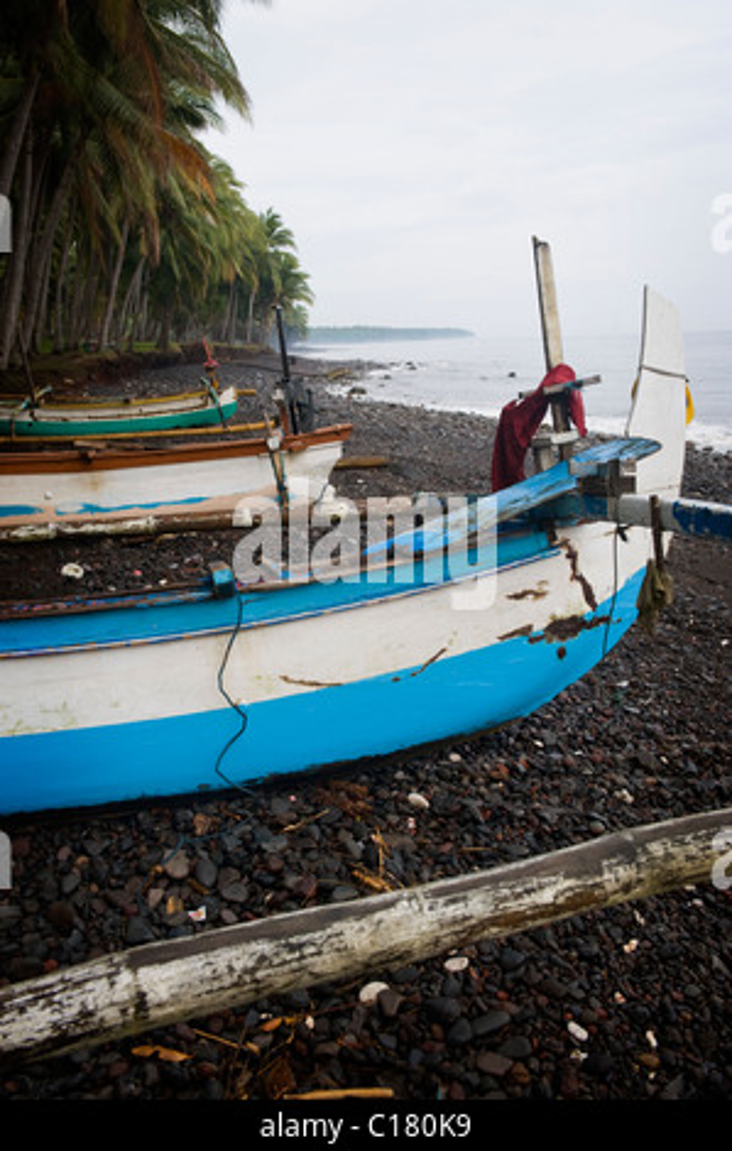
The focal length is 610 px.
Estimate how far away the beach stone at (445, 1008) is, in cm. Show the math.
Opposite edges: (426, 1009), (461, 1009)
Real size ≈ 15.8 cm
Size in pixels = 461 − 426 = 35 px
Distance from the camera = focal length × real size ÷ size in pixels = 610 × 15.8 ÷ 35 = 275.4 cm
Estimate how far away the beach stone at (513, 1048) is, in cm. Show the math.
Opposite edges: (498, 1049), (531, 1049)
Real size ≈ 14.0 cm
Size in pixels = 531 − 498 = 33 px
Distance from the camera = focal length × real size ÷ size in pixels = 610 × 14.0 ÷ 33 = 258.8 cm
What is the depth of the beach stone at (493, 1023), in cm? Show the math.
Opposite edges: (472, 1030), (509, 1015)
Real size ≈ 17.7 cm
Size in pixels = √((509 − 472)² + (1030 − 1015)²) = 40 px
Distance from the camera = focal length × real size ÷ size in pixels = 610 × 17.7 ÷ 40 = 269.9 cm
